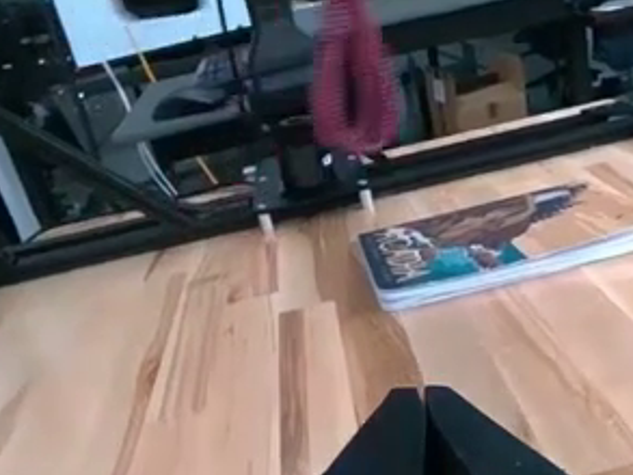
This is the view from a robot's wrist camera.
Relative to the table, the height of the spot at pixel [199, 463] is 0.0 in.
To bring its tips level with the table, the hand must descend 6.7 in.
